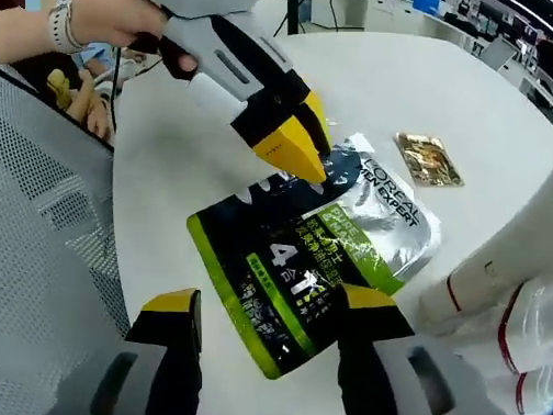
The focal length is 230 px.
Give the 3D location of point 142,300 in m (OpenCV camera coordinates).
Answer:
(-0.085, 0.061, 0.122)

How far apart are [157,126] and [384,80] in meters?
0.309

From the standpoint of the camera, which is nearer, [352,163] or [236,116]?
[236,116]

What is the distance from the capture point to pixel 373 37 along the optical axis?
16.18 inches

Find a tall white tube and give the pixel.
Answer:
[537,243]

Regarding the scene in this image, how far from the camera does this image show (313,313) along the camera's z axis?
12.0 cm

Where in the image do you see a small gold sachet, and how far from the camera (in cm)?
[429, 158], 18.6 cm

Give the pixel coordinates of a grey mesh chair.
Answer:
[21,254]

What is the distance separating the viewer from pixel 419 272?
13.0cm

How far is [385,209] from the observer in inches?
6.12

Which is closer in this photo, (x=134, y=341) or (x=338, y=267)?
(x=134, y=341)

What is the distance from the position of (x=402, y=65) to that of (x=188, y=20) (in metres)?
0.395

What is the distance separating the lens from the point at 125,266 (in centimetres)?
13.4

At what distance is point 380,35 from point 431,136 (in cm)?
43.8

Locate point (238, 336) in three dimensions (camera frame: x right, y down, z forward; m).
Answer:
(-0.020, 0.072, 0.114)

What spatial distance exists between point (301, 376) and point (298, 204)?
0.362ft

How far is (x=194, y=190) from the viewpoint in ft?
0.554

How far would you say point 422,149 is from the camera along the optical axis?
0.631 feet

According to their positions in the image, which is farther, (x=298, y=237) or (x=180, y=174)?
(x=180, y=174)

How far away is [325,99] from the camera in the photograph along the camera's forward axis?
0.237 metres
